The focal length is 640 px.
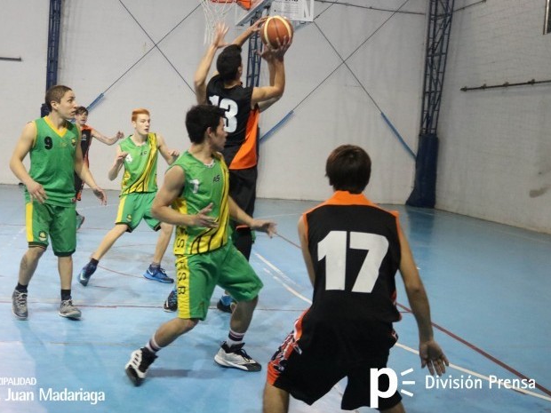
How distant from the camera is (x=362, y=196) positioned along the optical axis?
9.10 ft

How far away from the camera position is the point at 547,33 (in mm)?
14010

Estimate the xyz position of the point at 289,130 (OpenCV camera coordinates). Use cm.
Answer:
(38, -213, 1778)

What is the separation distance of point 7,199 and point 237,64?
10.2 metres

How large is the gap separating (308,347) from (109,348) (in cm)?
240

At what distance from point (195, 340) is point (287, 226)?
7.06 metres

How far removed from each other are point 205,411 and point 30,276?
7.68 ft

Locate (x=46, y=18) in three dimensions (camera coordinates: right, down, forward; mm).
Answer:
(-5834, -4805, 16021)

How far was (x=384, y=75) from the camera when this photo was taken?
18345 mm

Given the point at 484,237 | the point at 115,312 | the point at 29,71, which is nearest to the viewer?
the point at 115,312

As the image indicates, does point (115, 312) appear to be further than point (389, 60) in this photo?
No

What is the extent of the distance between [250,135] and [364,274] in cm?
256

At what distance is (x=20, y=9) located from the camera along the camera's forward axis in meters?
15.9

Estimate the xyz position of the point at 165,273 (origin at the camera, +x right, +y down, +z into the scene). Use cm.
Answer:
(-127, 77, 731)

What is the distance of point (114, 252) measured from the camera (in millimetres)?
8451

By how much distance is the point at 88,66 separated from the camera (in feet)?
53.8

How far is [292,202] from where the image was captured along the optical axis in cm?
1724

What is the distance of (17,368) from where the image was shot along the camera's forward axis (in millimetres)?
4085

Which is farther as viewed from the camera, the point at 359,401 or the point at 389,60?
the point at 389,60

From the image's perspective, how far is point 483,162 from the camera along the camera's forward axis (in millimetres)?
16162

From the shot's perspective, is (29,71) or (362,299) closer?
(362,299)

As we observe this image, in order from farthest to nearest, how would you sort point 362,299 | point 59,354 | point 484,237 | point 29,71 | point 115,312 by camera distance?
point 29,71 > point 484,237 > point 115,312 > point 59,354 > point 362,299

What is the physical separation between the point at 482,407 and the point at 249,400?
1.47 meters
